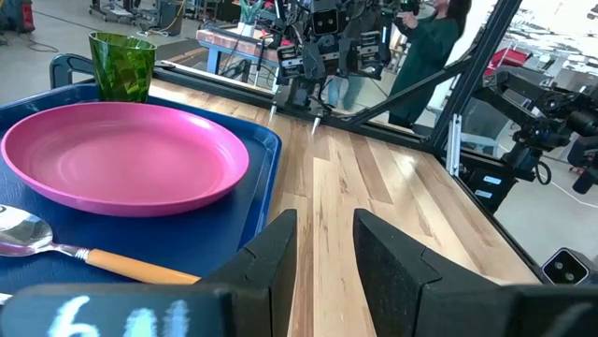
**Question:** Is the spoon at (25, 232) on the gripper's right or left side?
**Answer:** left

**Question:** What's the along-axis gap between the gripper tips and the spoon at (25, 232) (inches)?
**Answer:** around 4.1 inches

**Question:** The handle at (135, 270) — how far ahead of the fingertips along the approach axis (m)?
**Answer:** around 0.103 metres

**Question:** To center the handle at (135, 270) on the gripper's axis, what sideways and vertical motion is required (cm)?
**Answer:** left by 14.4 centimetres, down by 10.2 centimetres

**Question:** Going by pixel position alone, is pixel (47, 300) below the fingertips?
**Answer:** yes

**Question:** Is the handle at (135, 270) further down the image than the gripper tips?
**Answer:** yes

